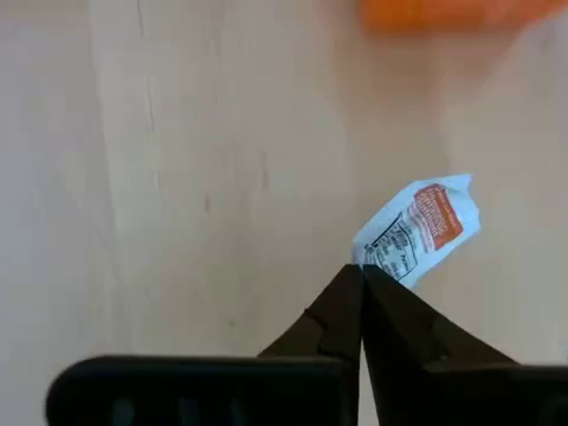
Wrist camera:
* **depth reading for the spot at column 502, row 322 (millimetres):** 162
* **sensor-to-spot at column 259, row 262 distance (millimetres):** 149
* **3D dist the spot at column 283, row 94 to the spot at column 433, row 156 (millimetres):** 70
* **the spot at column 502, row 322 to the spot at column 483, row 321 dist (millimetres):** 10
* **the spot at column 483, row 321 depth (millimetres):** 160
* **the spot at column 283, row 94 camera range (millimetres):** 157
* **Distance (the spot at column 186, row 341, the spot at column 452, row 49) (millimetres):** 169
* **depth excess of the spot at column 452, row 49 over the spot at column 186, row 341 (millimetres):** 27
